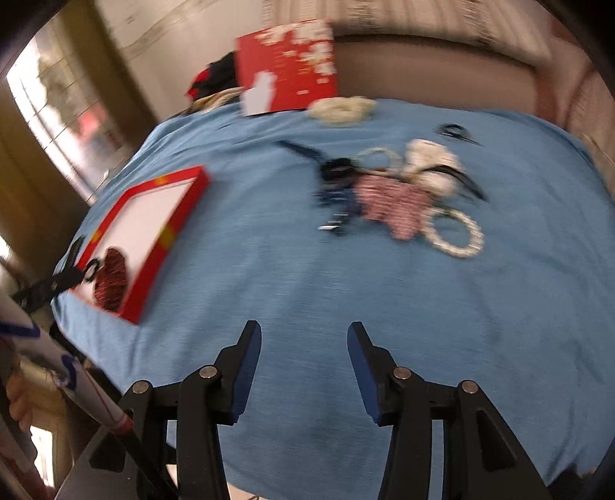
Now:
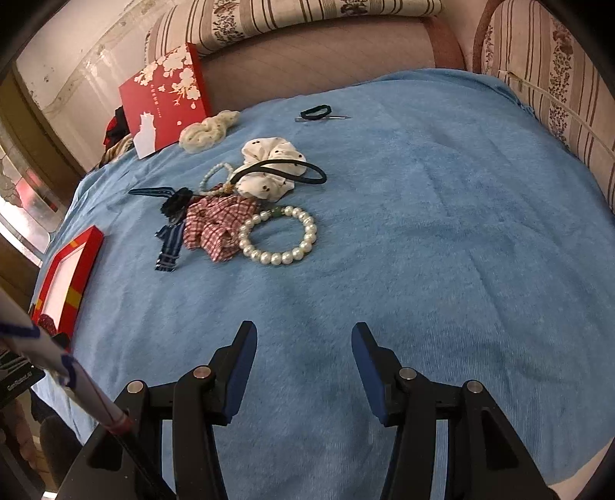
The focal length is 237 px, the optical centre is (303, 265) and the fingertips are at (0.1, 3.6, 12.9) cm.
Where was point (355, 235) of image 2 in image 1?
[504, 249]
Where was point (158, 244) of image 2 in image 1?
[313, 205]
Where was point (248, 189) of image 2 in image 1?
[439, 185]
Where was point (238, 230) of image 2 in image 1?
[421, 217]
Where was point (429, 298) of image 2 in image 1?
[561, 313]
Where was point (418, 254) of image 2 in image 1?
[545, 278]
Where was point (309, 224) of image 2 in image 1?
[475, 230]
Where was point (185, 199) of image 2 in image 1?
[350, 170]
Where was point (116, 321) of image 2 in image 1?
[247, 275]
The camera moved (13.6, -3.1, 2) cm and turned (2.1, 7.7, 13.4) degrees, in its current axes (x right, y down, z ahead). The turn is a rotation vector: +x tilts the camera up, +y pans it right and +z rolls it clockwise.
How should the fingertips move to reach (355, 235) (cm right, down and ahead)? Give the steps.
Same point in image 1: (504, 249)
Lens distortion: too large to triangulate
Depth by eye ≈ 18.9 cm
Right of the camera = (x - centre x) · depth / focal length = (355 - 303) · 18.9 / 237 = 4.1 cm
Down from the camera = (y - centre y) · depth / focal length = (235 - 265) · 18.9 / 237 = -2.4 cm
Offset = (right, down, depth) - fingertips = (4.1, -2.4, 18.9) - (0.1, 3.6, 12.9) = (4.0, -6.0, 6.0) cm
Between the fingers? no
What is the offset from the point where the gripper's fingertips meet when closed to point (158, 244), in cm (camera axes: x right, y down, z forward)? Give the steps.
Same point in image 1: (313, 205)
Lens distortion: too large to triangulate
Depth by eye ≈ 25.5 cm
Right of the camera ≈ -18.1 cm
Down from the camera ≈ -2.6 cm
Offset = (right, down, depth) - fingertips = (-18.1, -2.6, 25.5) - (0.1, 3.6, 12.9) = (-18.2, -6.2, 12.6) cm
Between the fingers? no
